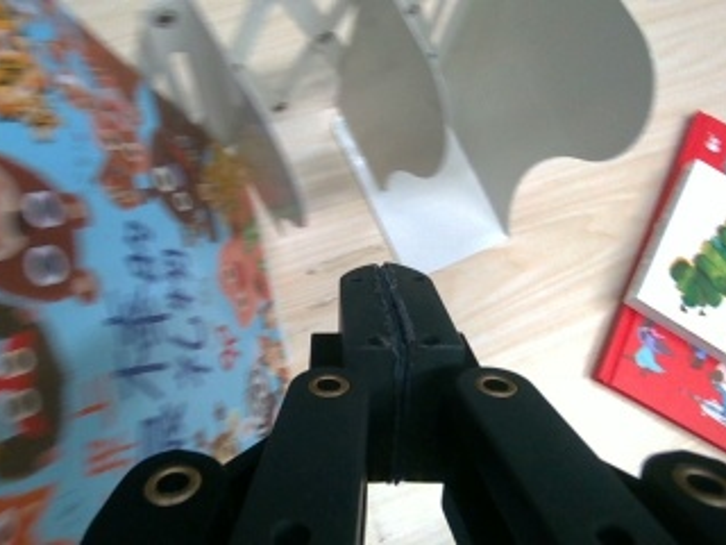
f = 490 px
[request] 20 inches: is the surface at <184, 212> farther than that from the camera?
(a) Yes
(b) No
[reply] (b)
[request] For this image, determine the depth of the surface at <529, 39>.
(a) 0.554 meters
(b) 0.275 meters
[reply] (b)
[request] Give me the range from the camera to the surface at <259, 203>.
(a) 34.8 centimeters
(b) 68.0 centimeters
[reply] (a)
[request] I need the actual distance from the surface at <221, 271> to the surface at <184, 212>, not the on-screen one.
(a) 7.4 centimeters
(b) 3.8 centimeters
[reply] (b)
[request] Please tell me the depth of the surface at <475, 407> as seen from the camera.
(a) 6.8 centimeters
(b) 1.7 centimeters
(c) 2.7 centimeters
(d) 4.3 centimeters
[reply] (a)
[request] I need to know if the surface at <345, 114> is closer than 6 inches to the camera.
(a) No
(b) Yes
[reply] (a)
